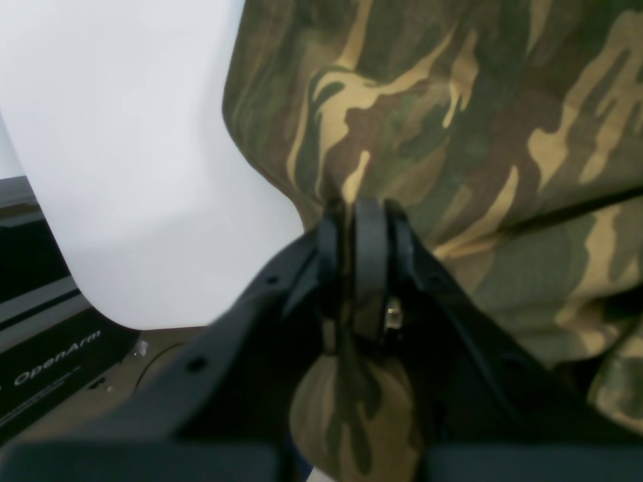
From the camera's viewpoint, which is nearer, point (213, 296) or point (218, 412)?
point (218, 412)

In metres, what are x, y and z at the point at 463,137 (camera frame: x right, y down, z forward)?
(0.061, -0.045, 0.151)

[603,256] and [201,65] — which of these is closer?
[603,256]

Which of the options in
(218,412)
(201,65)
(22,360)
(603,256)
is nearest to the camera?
(218,412)

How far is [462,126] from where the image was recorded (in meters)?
0.151

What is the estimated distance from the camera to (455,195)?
151mm

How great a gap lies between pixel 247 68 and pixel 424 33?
0.272ft

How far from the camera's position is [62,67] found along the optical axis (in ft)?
0.813

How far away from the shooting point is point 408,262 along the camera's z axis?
0.088 metres

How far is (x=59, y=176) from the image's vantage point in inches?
11.02

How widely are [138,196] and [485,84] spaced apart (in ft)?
0.725

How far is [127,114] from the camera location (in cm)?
23.8

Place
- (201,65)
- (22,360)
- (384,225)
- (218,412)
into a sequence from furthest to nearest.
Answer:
(22,360), (201,65), (384,225), (218,412)

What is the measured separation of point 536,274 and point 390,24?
123 millimetres

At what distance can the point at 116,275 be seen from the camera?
28.5cm

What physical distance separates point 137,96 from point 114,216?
0.087 meters

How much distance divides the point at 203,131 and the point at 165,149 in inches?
1.25

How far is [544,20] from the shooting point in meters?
0.140

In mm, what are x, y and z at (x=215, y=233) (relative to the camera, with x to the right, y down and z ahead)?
(-66, -4, 239)

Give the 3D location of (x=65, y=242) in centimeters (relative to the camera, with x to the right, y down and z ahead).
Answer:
(-19.3, 0.1, 29.8)

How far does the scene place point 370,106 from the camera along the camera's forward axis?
153mm

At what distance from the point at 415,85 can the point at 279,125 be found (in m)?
0.064

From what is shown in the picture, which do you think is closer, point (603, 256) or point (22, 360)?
point (603, 256)
